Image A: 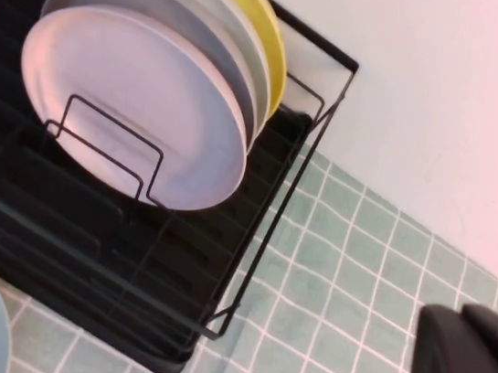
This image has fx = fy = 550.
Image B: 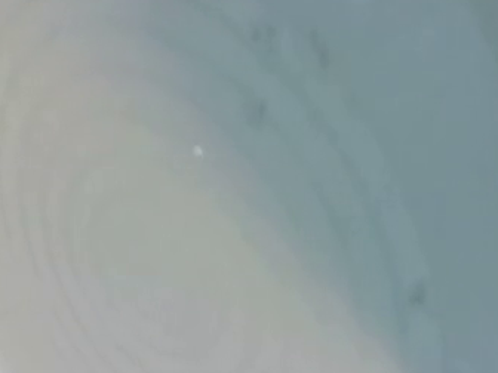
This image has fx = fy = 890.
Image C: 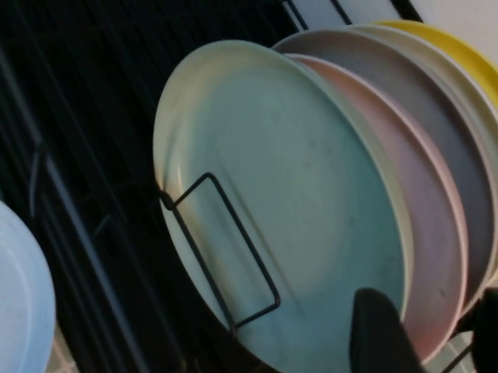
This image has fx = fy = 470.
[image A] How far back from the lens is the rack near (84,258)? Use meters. 0.419 m.
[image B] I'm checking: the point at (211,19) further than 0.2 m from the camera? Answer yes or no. No.
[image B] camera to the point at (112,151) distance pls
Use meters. 0.178 m.
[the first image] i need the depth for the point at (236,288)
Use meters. 0.532 m.
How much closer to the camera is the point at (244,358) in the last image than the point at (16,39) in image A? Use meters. 0.172 m.
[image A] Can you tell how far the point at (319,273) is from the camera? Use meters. 0.583 m.
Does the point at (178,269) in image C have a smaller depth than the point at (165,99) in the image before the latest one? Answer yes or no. No.
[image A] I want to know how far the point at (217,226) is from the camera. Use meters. 0.536 m.
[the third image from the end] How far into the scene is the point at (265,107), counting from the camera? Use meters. 0.434 m.
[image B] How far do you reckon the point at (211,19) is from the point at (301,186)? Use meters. 0.031 m.
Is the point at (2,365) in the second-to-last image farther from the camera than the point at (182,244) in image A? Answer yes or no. No.
